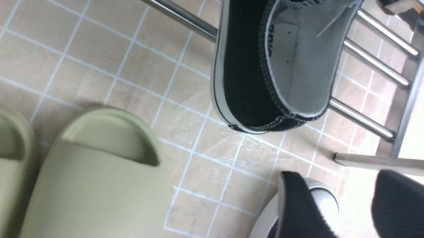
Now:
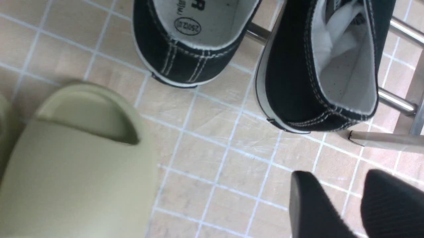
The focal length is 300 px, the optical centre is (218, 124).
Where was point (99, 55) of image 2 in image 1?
[119, 80]
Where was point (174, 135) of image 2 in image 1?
[184, 156]
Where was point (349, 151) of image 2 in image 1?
[333, 170]
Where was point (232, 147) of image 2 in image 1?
[236, 168]
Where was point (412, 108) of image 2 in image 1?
[390, 134]
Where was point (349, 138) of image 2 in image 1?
[334, 159]
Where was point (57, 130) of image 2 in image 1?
[88, 153]
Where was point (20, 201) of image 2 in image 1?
[57, 223]
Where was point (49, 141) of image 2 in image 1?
[82, 164]
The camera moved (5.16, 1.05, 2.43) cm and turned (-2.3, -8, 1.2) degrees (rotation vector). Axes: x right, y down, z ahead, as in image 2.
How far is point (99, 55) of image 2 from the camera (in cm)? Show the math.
Match in image 1: (119, 80)
Lens distortion: small
With the camera's turn undone = (119, 80) rotated by (2.3, 8, -1.2) degrees = (162, 71)
Disparity in x = 162 - 99 = 63 px
Pixels from centre = 162 - 218 = -56 px
Depth = (focal length * move right - pixels from centre * move ahead) / disparity = (300 * 5.16 - (-56) * 2.43) / 63 = (1548 - (-136.08)) / 63 = 1684.08 / 63 = 26.7 cm
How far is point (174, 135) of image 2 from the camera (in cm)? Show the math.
Match in image 1: (184, 156)
Lens distortion: small
With the camera's turn undone = (184, 156) rotated by (2.3, 8, -1.2) degrees = (227, 144)
Disparity in x = 227 - 174 = 53 px
Pixels from centre = 227 - 218 = 9 px
Depth = (focal length * move right - pixels from centre * move ahead) / disparity = (300 * 5.16 - 9 * 2.43) / 53 = (1548 - 21.87) / 53 = 1526.13 / 53 = 28.8 cm
